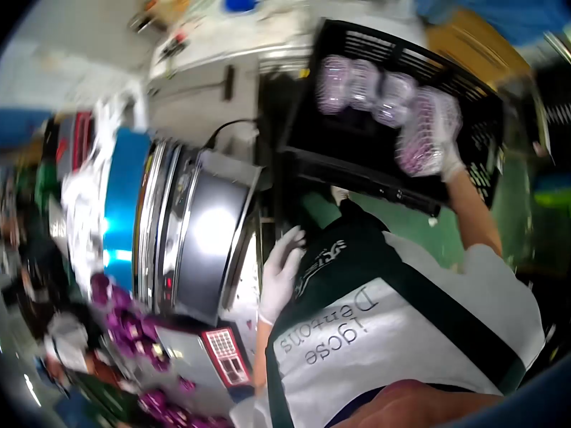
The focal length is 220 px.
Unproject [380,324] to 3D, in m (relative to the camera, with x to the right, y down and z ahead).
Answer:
(0.096, 0.115, 0.189)

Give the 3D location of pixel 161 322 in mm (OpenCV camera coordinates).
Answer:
(-511, 436, 707)

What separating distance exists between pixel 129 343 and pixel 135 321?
0.126 metres

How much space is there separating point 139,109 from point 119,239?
419 mm

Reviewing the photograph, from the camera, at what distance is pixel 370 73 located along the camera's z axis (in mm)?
513

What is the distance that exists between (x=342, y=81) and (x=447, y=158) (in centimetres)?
37.5

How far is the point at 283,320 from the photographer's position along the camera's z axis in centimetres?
29.6

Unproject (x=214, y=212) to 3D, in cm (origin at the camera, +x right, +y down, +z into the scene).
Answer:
(-16.8, -0.3, 50.4)

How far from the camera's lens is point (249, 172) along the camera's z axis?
47.7 cm

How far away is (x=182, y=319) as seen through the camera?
72.1 centimetres

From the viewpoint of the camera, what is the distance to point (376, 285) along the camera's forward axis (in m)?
0.223

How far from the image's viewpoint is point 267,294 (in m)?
0.357

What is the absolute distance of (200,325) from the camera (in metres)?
0.747

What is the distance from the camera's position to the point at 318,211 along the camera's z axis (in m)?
1.258

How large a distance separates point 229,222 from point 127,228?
0.969 feet

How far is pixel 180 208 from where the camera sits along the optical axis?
504mm
